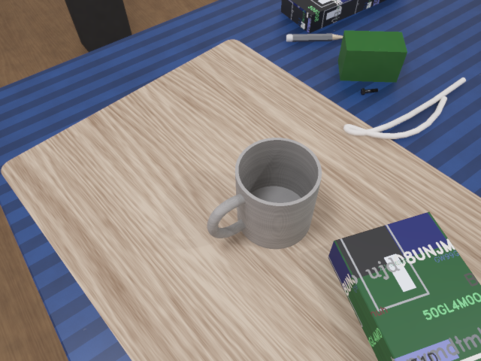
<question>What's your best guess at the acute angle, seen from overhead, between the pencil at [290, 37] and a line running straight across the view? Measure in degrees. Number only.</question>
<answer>0</answer>
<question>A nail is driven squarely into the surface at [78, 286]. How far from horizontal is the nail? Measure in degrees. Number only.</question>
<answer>86</answer>
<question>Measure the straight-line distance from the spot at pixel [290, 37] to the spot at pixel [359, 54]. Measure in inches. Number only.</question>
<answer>4.8</answer>
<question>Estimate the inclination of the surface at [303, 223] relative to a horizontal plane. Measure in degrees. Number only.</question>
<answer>90</answer>
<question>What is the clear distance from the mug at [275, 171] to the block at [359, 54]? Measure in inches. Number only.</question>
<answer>7.6</answer>
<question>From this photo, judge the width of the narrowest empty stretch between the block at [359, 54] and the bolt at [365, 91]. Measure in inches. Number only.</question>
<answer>0.7</answer>
